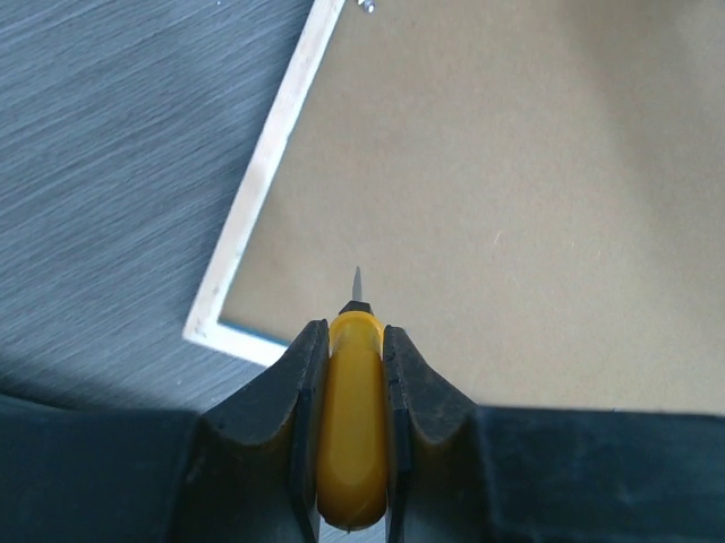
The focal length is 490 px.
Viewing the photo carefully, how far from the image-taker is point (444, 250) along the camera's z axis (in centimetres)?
30.5

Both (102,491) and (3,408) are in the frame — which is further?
(3,408)

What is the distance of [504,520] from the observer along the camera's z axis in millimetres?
30

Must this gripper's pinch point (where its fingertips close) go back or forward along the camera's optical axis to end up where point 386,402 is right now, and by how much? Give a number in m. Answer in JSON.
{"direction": "back", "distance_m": 0.063}

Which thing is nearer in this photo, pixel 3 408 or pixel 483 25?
pixel 3 408

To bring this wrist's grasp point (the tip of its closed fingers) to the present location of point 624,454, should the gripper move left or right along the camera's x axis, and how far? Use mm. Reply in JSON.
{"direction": "right", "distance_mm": 20}

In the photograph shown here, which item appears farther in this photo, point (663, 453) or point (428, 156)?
point (428, 156)

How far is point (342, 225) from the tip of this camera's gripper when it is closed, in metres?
0.148

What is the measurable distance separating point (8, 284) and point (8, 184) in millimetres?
53

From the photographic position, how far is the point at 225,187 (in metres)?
0.277

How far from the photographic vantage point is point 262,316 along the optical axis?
0.294 metres

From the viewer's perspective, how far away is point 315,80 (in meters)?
0.270

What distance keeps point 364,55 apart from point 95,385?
24.3 cm

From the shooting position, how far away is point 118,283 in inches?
10.78

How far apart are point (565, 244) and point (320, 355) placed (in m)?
0.260

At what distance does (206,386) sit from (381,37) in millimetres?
228

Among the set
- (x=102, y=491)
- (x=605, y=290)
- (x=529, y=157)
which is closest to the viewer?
(x=102, y=491)

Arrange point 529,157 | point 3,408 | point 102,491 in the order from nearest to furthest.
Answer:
point 102,491 → point 3,408 → point 529,157

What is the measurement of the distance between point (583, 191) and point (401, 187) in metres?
0.126

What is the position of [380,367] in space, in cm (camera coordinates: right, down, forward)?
(0.4, 2.1, 10.8)

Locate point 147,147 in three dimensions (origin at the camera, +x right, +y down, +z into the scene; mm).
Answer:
(-117, -67, 265)

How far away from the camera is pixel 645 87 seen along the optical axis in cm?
32.0

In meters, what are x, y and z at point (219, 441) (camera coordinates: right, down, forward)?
(-0.010, 0.011, 0.033)

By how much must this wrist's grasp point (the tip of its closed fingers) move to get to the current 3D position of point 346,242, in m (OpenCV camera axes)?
(-0.007, -0.036, 0.142)

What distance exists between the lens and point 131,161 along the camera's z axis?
0.264 m

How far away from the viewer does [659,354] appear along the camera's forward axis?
36.4 cm

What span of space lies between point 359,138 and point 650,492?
10.51 inches
